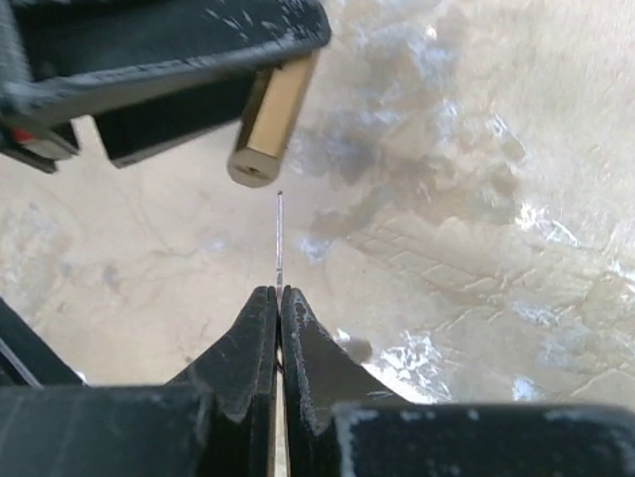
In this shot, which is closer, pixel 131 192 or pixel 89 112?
pixel 89 112

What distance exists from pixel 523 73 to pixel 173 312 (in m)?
0.217

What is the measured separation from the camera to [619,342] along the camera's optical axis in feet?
0.591

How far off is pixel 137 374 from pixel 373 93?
210 mm

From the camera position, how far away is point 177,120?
19.6cm

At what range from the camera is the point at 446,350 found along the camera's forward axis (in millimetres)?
212

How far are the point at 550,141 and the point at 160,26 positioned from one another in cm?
14.8

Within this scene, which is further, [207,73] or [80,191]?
[80,191]

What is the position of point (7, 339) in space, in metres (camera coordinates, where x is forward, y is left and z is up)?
(0.409, 0.248, -0.081)

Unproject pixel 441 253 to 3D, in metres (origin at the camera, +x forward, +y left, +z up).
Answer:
(0.221, -0.050, -0.006)

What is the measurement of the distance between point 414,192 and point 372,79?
0.208 feet

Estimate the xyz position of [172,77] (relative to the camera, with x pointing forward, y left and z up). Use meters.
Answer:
(0.132, 0.037, 0.041)

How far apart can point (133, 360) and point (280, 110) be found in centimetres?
22.6

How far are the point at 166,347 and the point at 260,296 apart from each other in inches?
7.42

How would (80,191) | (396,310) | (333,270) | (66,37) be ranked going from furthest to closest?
(80,191) > (333,270) > (396,310) > (66,37)

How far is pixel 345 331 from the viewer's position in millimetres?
239

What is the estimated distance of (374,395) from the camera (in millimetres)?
77

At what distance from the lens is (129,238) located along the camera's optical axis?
34.2cm

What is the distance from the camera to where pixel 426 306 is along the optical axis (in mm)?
220

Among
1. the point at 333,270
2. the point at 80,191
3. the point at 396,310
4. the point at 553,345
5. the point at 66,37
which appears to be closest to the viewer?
the point at 66,37

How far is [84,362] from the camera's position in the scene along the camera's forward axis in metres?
0.343

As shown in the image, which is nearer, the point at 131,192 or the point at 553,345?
the point at 553,345

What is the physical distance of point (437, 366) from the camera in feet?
0.697
